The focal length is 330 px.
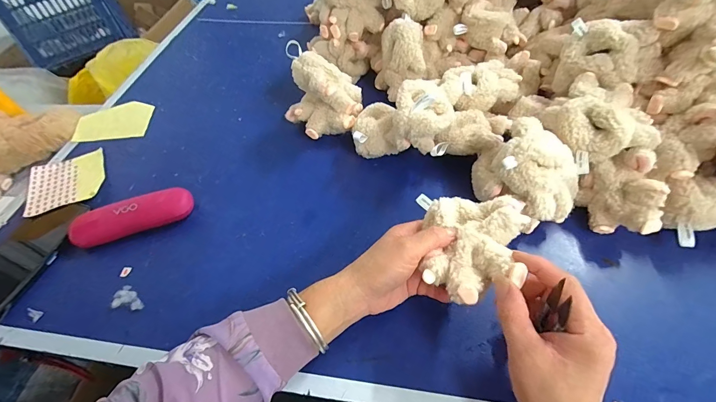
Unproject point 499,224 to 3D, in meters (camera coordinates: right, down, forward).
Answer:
(0.133, 0.022, 0.312)

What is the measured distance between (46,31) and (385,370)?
5.240ft

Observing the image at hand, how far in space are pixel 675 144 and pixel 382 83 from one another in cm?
40.9

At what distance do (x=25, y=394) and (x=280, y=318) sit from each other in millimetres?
492

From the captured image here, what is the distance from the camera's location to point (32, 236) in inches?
17.60

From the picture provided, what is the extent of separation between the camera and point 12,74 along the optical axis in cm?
108.6

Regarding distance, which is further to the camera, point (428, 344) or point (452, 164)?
point (452, 164)

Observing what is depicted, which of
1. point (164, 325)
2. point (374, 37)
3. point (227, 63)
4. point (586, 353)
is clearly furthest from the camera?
point (227, 63)

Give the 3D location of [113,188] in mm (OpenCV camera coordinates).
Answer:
(-369, -19, 503)

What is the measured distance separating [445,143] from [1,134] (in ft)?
2.25

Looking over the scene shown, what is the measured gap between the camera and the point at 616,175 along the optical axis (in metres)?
0.39

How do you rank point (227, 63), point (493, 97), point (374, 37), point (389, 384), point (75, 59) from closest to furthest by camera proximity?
point (389, 384), point (493, 97), point (374, 37), point (227, 63), point (75, 59)

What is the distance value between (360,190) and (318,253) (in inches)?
4.51

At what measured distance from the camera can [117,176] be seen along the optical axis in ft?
1.71

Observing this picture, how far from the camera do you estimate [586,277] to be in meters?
0.39

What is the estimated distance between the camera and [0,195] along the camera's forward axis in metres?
0.53

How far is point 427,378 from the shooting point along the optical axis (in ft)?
1.11

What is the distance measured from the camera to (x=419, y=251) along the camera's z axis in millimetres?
311

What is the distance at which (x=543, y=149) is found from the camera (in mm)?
365

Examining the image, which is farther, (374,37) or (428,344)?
(374,37)

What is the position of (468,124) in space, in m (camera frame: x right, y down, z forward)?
(0.154, -0.106, 0.462)

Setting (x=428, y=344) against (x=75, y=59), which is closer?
(x=428, y=344)

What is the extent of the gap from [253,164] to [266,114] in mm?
116
